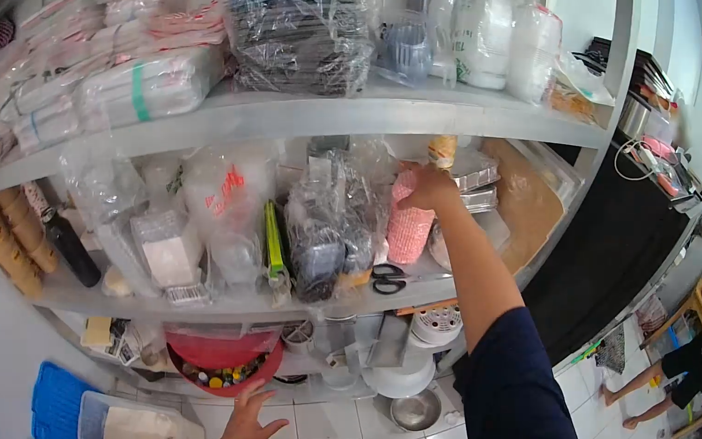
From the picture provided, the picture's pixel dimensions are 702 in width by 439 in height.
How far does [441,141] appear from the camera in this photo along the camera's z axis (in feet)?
1.881

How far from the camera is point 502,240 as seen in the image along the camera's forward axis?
0.612 metres

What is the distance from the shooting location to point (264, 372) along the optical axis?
69.8cm

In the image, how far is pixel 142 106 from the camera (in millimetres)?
224

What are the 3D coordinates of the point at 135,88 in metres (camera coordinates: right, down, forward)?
(-0.227, -0.141, 0.214)

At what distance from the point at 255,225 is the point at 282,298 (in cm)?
15.2

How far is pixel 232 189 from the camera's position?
574 mm

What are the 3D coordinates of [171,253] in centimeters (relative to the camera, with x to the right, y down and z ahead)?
(-31.6, 6.3, 42.8)

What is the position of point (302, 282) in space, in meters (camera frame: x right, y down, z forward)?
(-0.086, 0.116, 0.503)

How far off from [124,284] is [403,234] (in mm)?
628

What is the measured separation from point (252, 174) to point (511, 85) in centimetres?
52.4

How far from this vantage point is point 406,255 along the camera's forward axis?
63.7 centimetres

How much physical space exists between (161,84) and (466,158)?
0.606 metres

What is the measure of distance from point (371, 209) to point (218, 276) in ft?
1.118

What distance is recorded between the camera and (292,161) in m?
0.666

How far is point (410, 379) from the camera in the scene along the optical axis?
1165 millimetres

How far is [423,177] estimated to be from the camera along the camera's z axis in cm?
50.3

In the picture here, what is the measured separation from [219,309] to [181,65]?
49.0 cm
